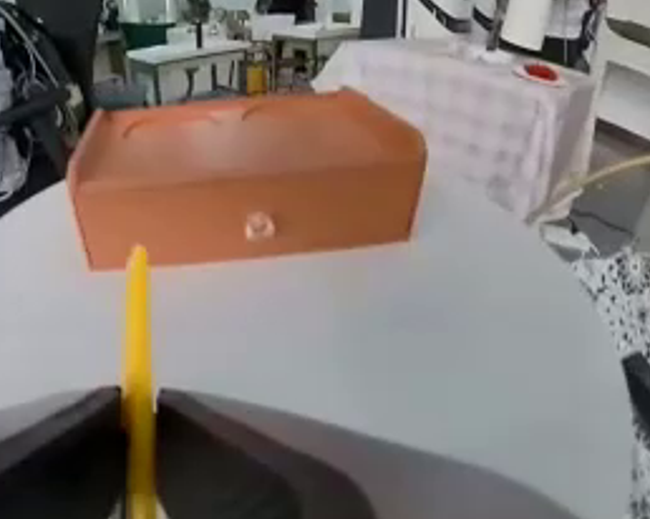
Question: What's the range from the camera to the spot at (x=51, y=26)?
Answer: 29.7 inches.

Question: What depth does the camera see the table located at (x=447, y=323) at?
Answer: 9.8 inches.

Question: What's the depth of the orange box located at (x=248, y=180) in this frame?
Answer: 9.0 inches.

Question: What's the depth of the spot at (x=306, y=31) in this frame?
Answer: 103.5 inches.

